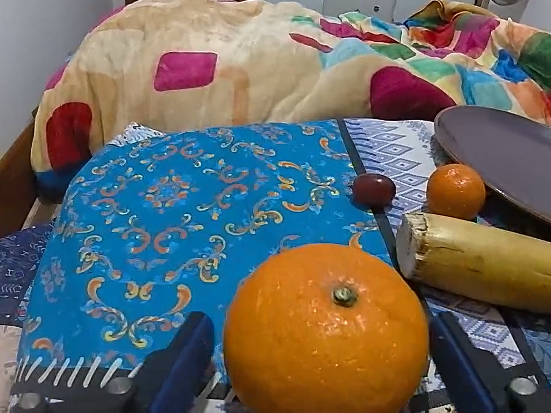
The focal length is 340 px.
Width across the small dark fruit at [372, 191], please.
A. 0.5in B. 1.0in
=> B. 1.0in
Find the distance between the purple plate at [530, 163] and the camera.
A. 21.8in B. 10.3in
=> B. 10.3in
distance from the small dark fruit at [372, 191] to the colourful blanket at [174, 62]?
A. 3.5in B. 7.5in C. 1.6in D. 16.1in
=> D. 16.1in
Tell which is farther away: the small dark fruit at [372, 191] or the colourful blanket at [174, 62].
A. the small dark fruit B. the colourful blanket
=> B. the colourful blanket
